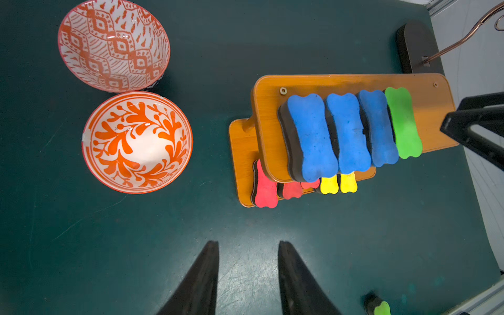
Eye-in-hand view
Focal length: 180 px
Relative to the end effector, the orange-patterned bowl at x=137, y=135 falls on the left.
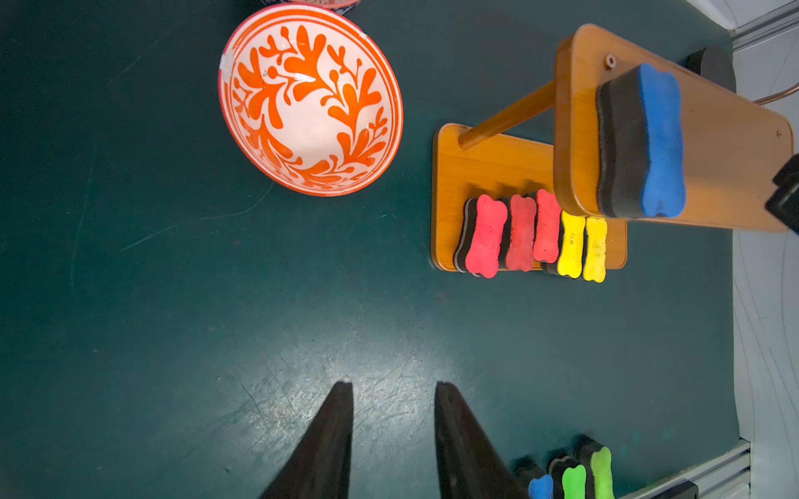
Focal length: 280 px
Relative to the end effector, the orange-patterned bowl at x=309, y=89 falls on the left.
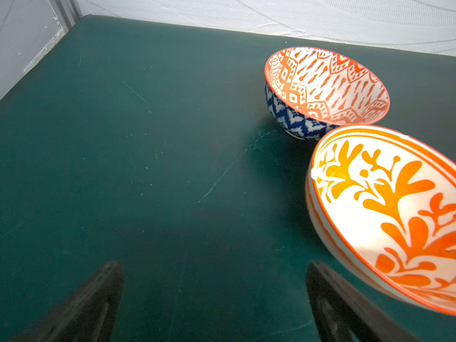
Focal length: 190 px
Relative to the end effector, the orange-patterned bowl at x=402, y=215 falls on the right.
